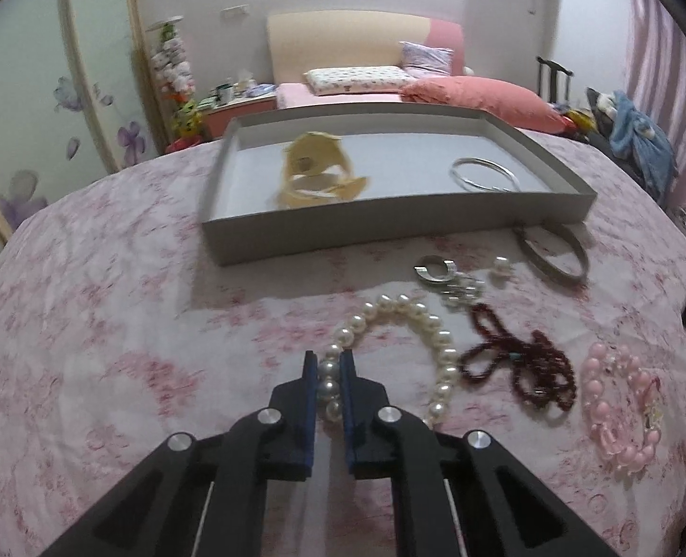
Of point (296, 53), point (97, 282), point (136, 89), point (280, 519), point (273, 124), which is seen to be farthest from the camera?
point (296, 53)

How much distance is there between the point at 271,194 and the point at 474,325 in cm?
17.4

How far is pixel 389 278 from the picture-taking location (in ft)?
0.534

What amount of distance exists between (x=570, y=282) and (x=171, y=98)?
7.140 feet

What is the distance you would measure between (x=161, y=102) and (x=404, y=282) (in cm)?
217.9

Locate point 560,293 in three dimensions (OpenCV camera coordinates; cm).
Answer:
(14.5, 0.9, 15.4)

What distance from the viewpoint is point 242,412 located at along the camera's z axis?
0.368ft

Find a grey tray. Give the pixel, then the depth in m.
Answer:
[377, 226], 0.170 m

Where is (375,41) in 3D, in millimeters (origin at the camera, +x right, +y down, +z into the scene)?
(252, -1682, 1546)

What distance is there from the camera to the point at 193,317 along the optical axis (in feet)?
0.477

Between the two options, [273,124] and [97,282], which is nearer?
[97,282]

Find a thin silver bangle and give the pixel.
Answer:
[484,173]

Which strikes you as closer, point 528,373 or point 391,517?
point 391,517

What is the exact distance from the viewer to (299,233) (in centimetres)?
16.3

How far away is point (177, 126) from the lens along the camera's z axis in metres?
1.562

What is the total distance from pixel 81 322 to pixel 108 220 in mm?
131

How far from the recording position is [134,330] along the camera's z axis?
0.138 metres

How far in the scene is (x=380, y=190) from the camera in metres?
0.222

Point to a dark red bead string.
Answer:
[519,363]

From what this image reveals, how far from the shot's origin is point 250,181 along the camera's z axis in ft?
0.774

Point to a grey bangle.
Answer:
[553, 255]

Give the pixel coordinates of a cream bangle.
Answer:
(318,172)

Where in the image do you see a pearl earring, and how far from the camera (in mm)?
(501, 266), 159 mm
